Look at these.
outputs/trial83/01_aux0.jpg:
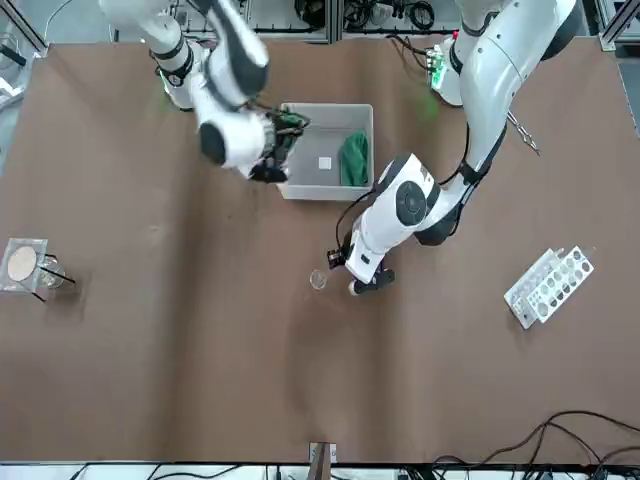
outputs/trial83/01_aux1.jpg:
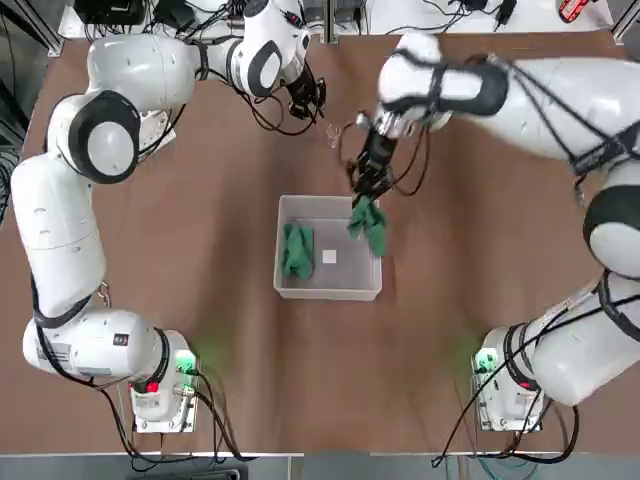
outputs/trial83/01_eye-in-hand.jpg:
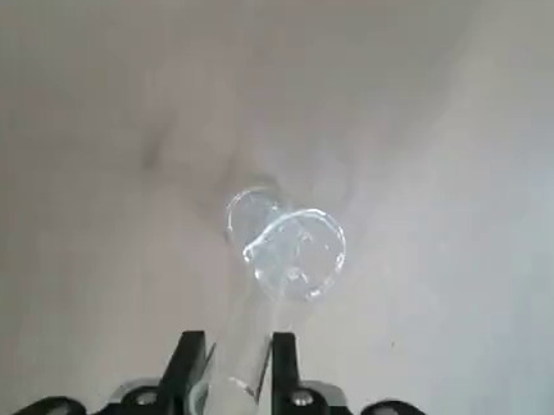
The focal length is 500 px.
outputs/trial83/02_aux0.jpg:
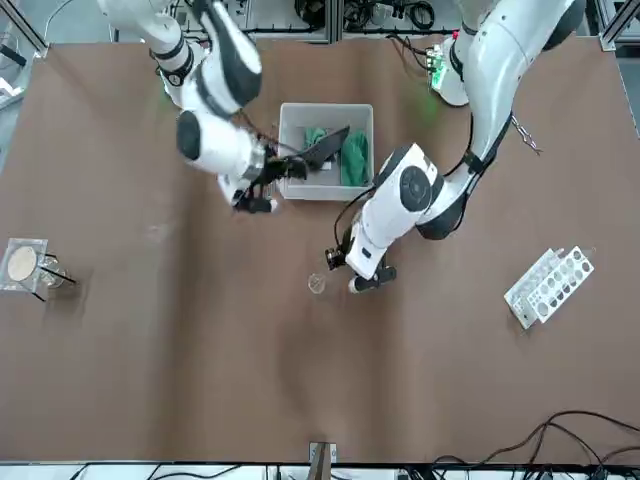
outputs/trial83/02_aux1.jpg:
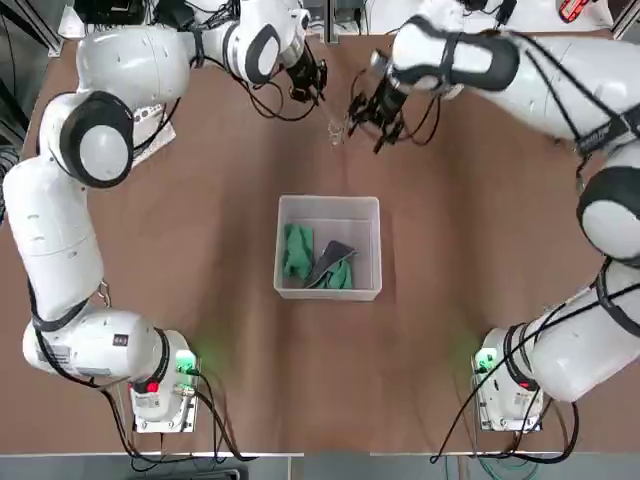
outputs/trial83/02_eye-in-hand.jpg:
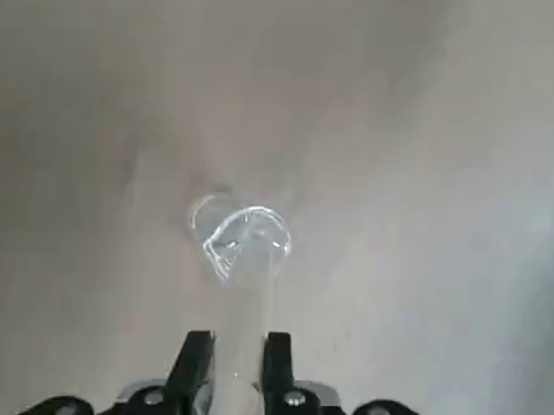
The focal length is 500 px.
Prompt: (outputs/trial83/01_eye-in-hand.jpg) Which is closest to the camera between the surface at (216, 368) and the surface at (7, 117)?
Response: the surface at (7, 117)

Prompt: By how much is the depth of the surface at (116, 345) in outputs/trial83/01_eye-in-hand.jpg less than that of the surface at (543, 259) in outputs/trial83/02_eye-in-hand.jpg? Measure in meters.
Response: 0.20 metres

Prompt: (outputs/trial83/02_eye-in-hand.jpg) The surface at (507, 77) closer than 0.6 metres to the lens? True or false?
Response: true

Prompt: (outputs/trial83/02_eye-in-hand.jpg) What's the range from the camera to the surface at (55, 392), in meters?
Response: 0.32 metres

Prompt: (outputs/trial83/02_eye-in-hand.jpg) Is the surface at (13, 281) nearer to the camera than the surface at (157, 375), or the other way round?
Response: the surface at (13, 281)

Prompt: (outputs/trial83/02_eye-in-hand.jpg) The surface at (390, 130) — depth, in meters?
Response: 0.38 metres

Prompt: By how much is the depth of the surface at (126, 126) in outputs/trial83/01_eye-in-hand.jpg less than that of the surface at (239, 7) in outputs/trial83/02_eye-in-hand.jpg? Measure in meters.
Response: 0.06 metres

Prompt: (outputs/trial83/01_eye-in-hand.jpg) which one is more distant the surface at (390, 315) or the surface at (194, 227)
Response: the surface at (390, 315)

